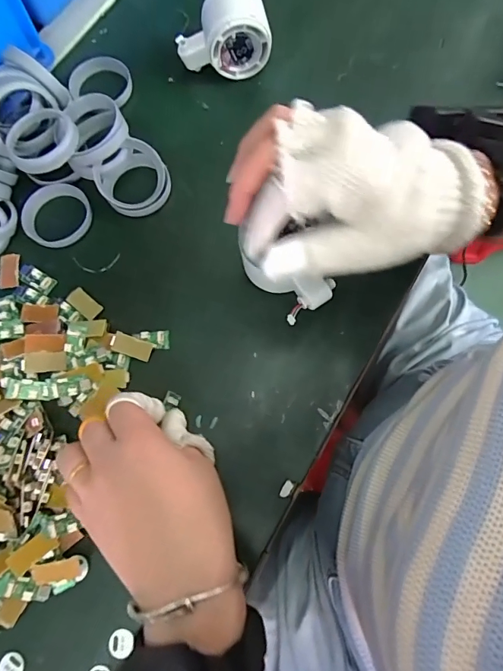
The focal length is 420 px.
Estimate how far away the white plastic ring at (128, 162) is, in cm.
37.1
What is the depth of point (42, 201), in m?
0.38
